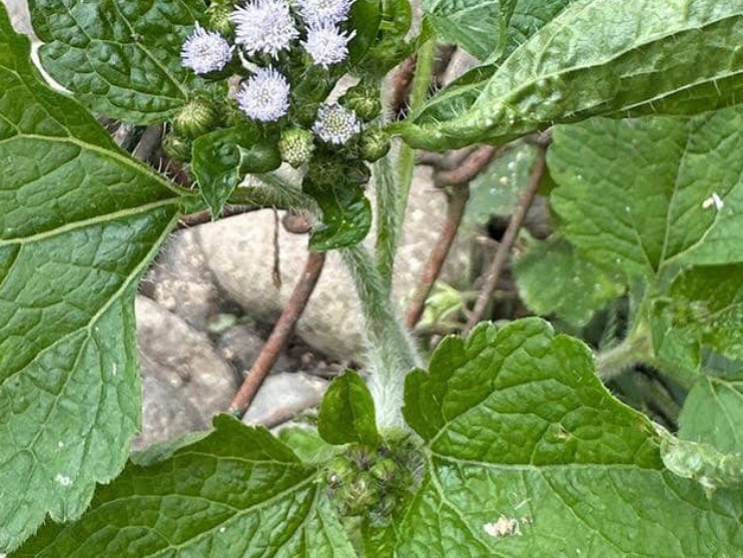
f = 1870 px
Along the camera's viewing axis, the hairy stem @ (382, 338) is 33.4cm out.
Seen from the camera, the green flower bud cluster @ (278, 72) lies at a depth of 29.1cm.
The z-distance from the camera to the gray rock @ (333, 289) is 46.0cm.
